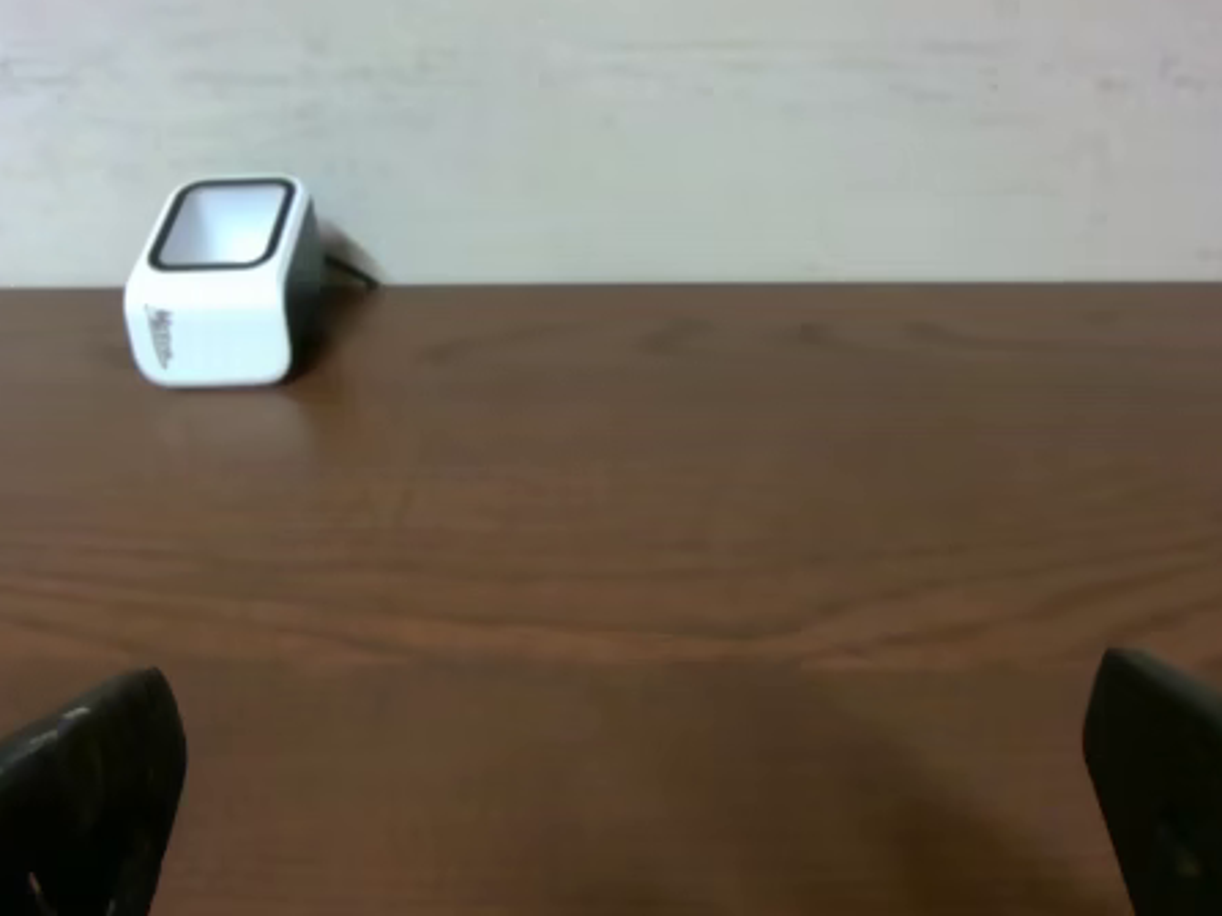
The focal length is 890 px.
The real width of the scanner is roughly 10.2 cm.
